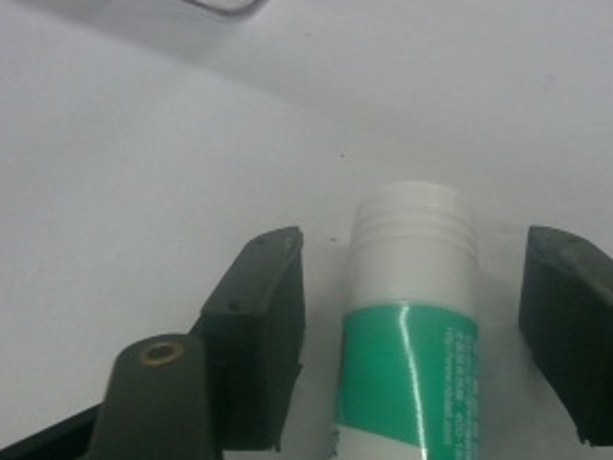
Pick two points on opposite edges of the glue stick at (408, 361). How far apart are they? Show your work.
Real size ≈ 2.3 cm
Edge pixels: (342, 361), (477, 361)
Size in the image = 477 - 342 = 135 px
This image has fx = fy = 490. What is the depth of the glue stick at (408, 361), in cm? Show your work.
Distance = focal length * real size / size in the image = 490 * 2.3 / 135 = 8.3 cm
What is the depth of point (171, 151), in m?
0.127
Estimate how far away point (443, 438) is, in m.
0.073
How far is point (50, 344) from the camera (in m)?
0.103
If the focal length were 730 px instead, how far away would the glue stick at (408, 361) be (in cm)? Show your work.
Distance = focal length * real size / size in the image = 730 * 2.3 / 135 = 12.4 cm
